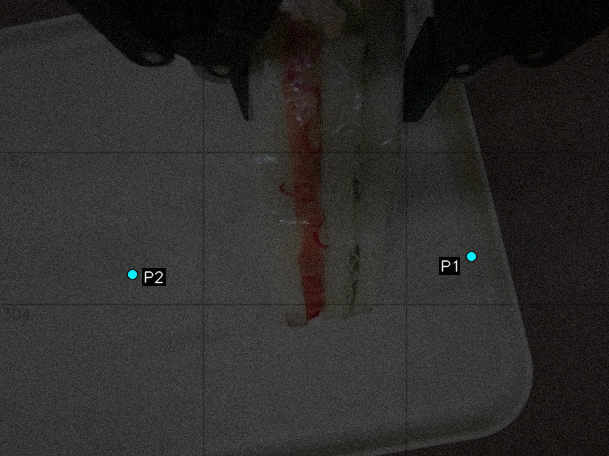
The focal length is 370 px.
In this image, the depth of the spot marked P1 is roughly twenty centimetres.
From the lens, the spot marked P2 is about twenty-one centimetres away.
